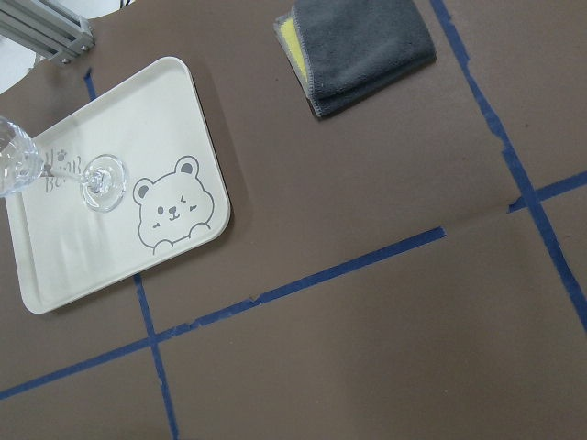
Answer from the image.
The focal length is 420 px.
camera range to the spot at pixel (284, 363) (centimetres) = 40.4
camera range to the spot at pixel (315, 187) (centimetres) = 41.3
camera range to the spot at pixel (92, 413) (centimetres) = 48.2
camera range to the spot at pixel (244, 412) (centimetres) = 41.4
